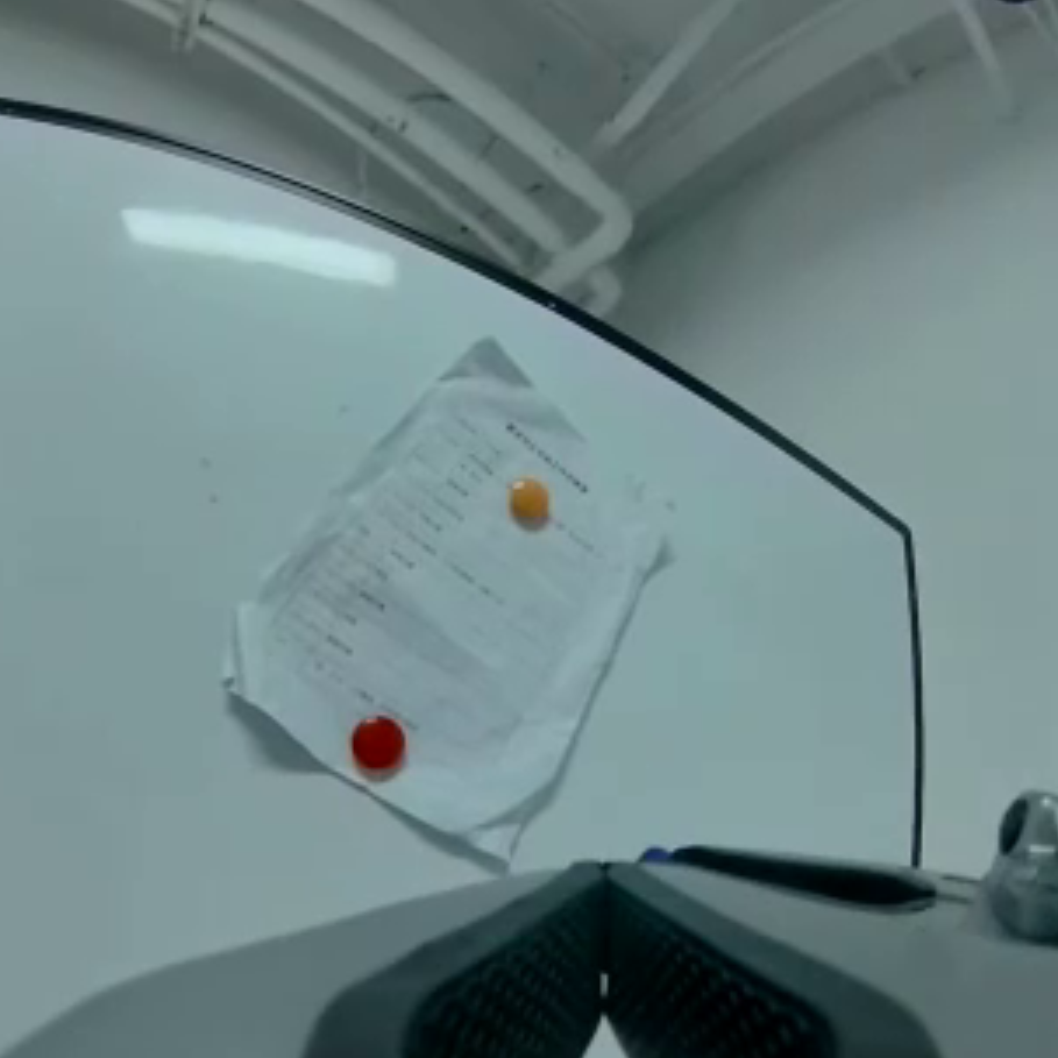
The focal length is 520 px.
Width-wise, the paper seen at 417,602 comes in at 8 inches.
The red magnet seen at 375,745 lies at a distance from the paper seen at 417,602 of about 3 inches.
